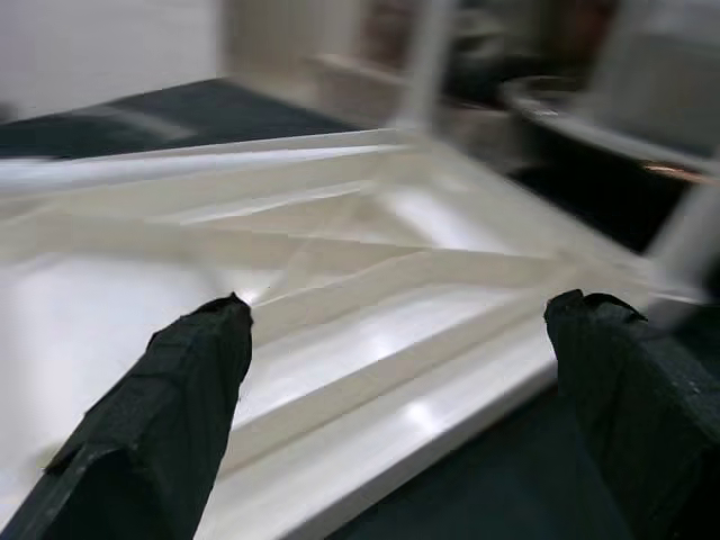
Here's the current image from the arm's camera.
Operator: Looking at this photo, what's the depth of point <659, 486>?
Robot: 0.066 meters
Operator: Determine the additional camera distance of point <353, 515> over point <198, 380>.
Robot: 0.115 meters
Operator: Quick one: depth of point <404, 484>?
Robot: 0.202 meters
Operator: How far does the camera sit from point <582, 362>?
Robot: 0.088 meters
Operator: Depth to point <198, 459>, please.
Robot: 0.074 meters
